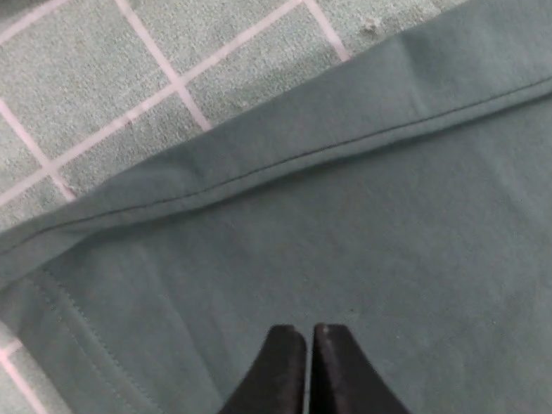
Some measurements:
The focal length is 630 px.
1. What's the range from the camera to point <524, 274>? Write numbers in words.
nineteen centimetres
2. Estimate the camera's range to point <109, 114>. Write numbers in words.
twenty centimetres
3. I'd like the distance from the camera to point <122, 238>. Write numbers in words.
nineteen centimetres
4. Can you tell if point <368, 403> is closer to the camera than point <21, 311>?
yes
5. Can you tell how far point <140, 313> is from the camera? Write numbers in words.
twenty centimetres
